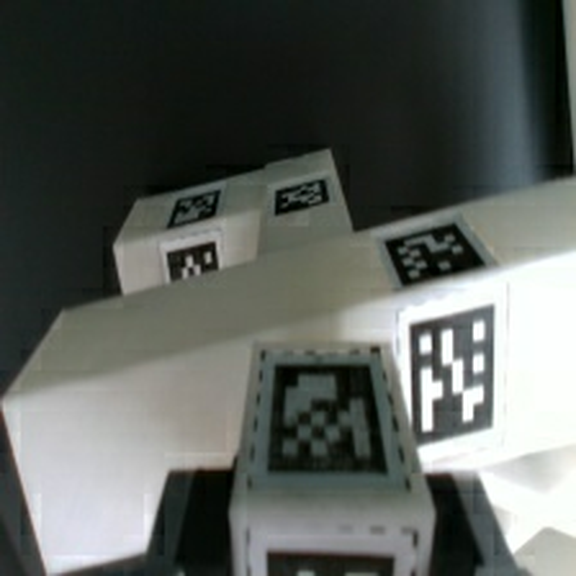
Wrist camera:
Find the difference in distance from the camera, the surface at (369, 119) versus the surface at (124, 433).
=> 82 millimetres.
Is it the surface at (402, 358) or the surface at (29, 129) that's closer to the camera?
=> The surface at (402, 358).
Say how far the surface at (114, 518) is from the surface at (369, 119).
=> 134 millimetres.
